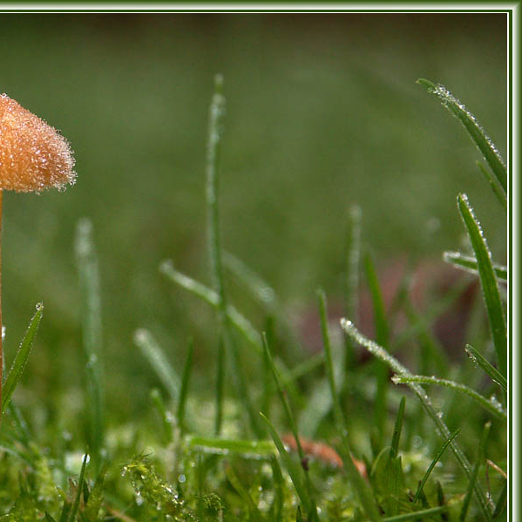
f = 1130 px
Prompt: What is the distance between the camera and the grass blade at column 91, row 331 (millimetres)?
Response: 128 millimeters.

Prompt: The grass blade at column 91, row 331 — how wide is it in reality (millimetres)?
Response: 2 millimeters.

